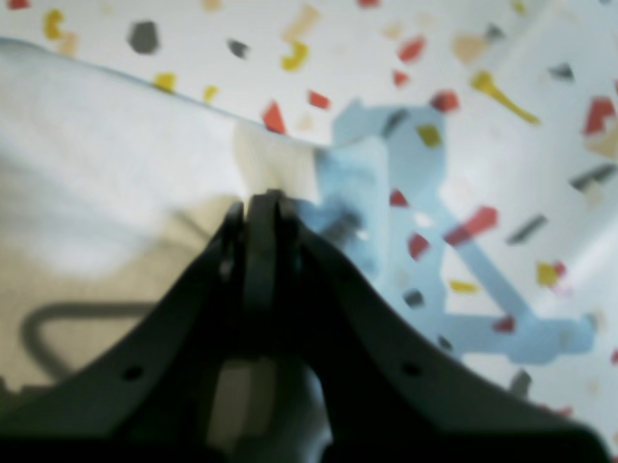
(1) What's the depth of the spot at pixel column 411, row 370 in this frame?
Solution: The camera sees the spot at pixel column 411, row 370 at a depth of 0.060 m.
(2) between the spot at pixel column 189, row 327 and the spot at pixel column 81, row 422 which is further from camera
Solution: Of the spot at pixel column 189, row 327 and the spot at pixel column 81, row 422, the one farther from the camera is the spot at pixel column 189, row 327.
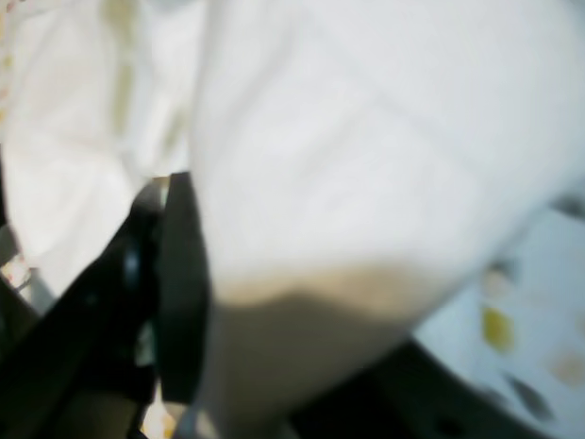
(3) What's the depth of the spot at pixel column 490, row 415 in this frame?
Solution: The camera sees the spot at pixel column 490, row 415 at a depth of 0.062 m.
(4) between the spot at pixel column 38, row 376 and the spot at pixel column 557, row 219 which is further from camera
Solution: Of the spot at pixel column 38, row 376 and the spot at pixel column 557, row 219, the one farther from the camera is the spot at pixel column 557, row 219.
